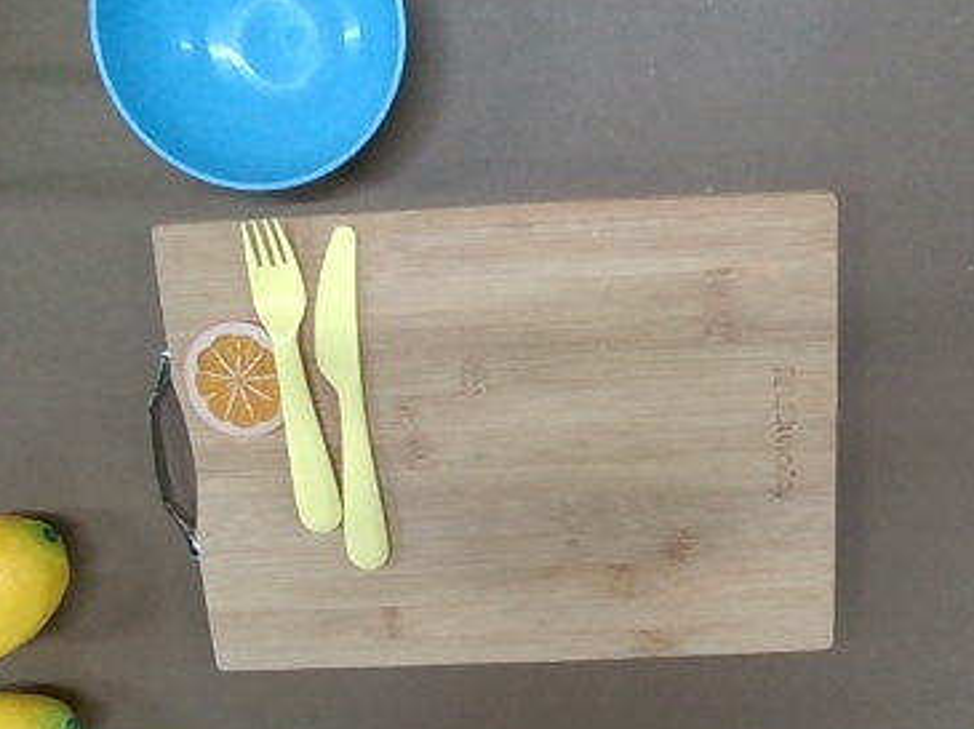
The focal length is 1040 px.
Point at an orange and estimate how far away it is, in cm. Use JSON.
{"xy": [230, 361], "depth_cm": 50.8}
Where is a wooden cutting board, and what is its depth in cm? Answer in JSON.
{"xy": [604, 377], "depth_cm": 51.0}
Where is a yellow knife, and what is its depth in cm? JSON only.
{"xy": [337, 289], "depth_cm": 50.0}
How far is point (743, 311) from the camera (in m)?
0.501
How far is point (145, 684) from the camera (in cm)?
56.9
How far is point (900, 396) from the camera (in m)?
0.523
